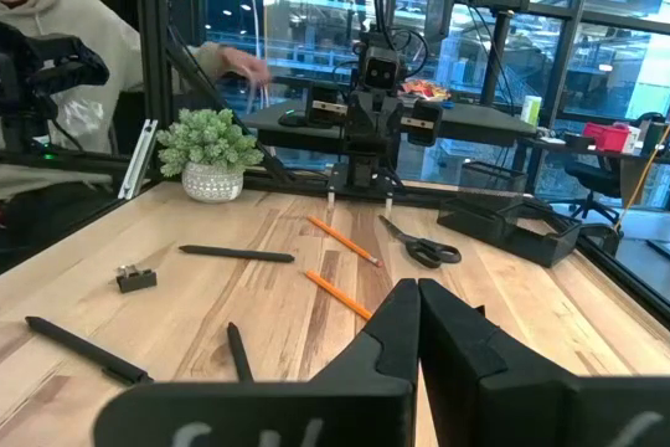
- What move in the plane at right angles to the fingers makes the tool tip face the pencil at [335, 292] head-on?
- left by 6.3 cm, then down by 17.0 cm
- Report the depth value at the black binder clip.
- around 40.2 cm
- Which way should the end effector shift to line up with the black binder clip, left or right?
- left
- Measured only along the gripper's pointing direction, how far away from the fingertips is the pencil at [335, 292]?
- around 29.1 cm
